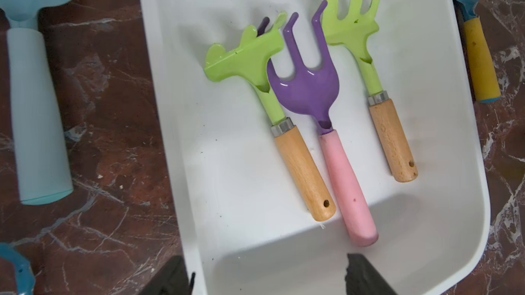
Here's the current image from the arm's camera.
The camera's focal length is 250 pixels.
- To drag the wooden handle seen at (292,146) away from the yellow handle seen at (486,88), should I pull it leftward in the picture?
= yes
- If the camera faces along -z, as in OpenGL, which would have the larger z coordinate, the wooden handle seen at (292,146) or the yellow handle seen at (486,88)?
= the wooden handle
- If a robot mixed up left and right and fetched what it thought was the left one of the wooden handle seen at (292,146) and the yellow handle seen at (486,88) in this image, which would it bring, the yellow handle seen at (486,88) or the wooden handle seen at (292,146)?
= the yellow handle
- Drag the pink handle seen at (350,196) horizontally toward the nearest side edge of the frame. Which of its sides is at the back, left or right?
= left
- If you rotated this photo by 180 degrees, would the pink handle seen at (350,196) be the higher of the two, compared with the yellow handle seen at (486,88)?
= yes
- Should the photographer's focus distance for the yellow handle seen at (486,88) be set farther or nearer compared with that for the wooden handle seen at (292,146)?
= farther
